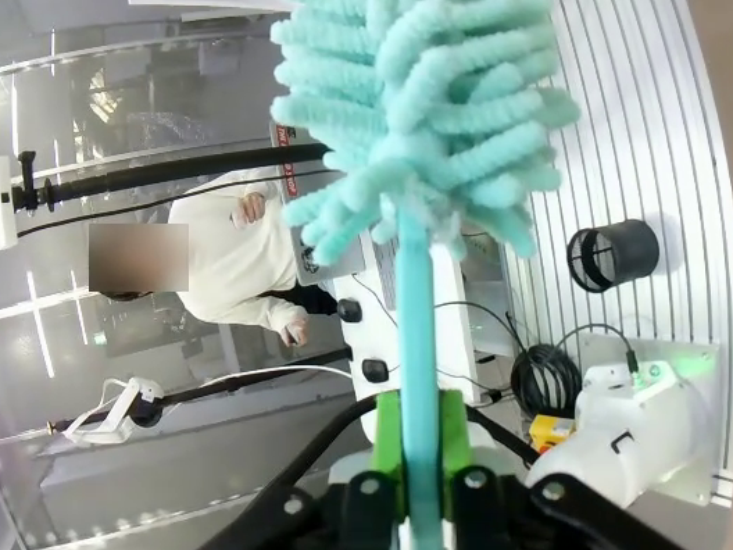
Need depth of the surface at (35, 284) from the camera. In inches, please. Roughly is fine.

85

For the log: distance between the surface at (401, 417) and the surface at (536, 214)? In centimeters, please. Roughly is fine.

71

